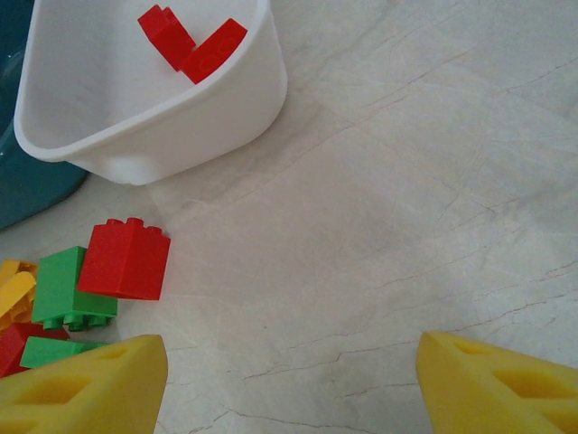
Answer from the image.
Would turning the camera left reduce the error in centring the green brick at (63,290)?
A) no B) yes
B) yes
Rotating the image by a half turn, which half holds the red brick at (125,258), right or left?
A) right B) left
A) right
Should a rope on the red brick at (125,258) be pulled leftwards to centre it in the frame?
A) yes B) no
B) no
